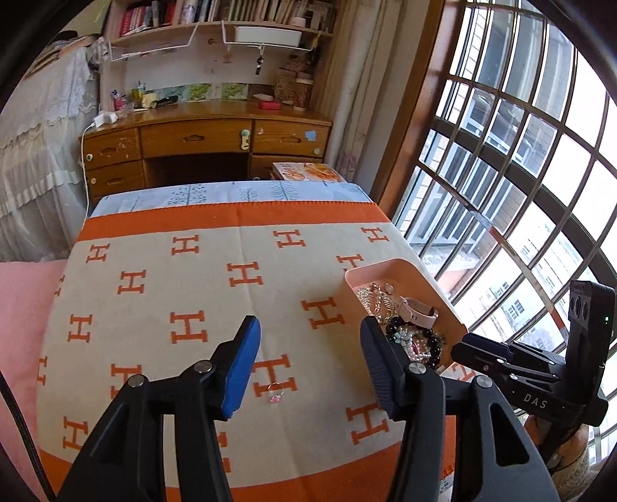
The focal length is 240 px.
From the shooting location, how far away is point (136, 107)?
0.827 m

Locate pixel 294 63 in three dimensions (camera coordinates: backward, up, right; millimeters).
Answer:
(-991, 1124, -69)

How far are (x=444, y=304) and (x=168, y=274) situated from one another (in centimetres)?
39.7

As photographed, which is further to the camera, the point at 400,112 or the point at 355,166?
the point at 355,166

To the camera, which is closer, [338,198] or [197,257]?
[197,257]

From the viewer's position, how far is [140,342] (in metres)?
0.222

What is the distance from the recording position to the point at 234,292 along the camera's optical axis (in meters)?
0.303

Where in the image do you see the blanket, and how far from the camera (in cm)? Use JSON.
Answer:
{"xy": [162, 270], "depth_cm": 30.2}

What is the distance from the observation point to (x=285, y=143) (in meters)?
0.935

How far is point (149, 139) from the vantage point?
735 mm

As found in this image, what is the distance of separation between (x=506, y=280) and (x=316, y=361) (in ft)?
2.011

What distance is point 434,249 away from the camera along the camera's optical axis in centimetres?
84.7

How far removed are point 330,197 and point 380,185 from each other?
1.614ft

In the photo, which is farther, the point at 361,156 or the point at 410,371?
the point at 361,156

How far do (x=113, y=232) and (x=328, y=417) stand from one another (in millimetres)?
456

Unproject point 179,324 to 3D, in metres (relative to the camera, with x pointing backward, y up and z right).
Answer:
(-0.253, -0.075, -0.155)

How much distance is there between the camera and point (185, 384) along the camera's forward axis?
6.5 cm

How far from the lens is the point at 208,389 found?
67mm

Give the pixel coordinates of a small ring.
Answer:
[280, 394]
